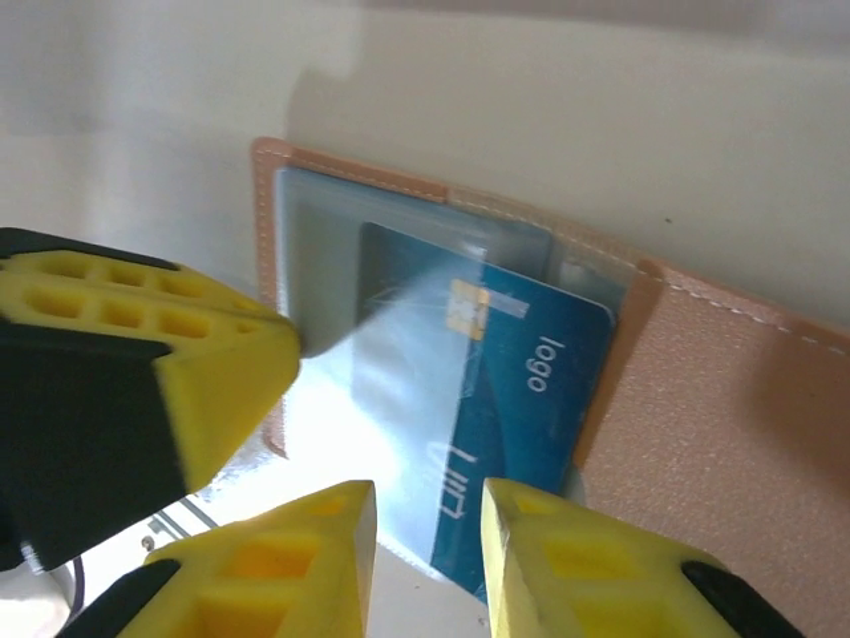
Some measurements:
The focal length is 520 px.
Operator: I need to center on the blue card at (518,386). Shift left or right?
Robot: Right.
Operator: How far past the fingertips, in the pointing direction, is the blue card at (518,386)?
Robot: 0.7 in.
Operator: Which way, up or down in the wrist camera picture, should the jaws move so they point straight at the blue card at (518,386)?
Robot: Up.
